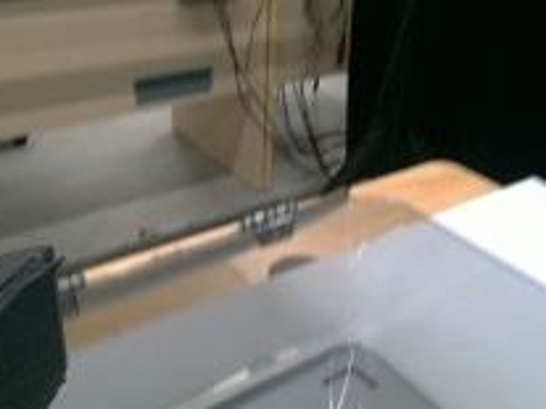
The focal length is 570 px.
1. Find how much deeper the spot at <502, 135> is than the spot at <325, 320> in this image. Report lengths in feet.
3.7
2. How far away from the viewer does the spot at <249, 3> sit in feet?
4.8
3. Which is further off, the spot at <241, 265> or the spot at <370, 3>?
spot at <370, 3>
4. From the spot at <175, 233>, how far is the spot at <502, 135> in feet?
2.9
5. Estimate the camera's range to the spot at <444, 27>. Report lengths in feet.
4.4
6. Compute the depth of the spot at <175, 233> in camera coordinates. Report lengths in feet.
5.1
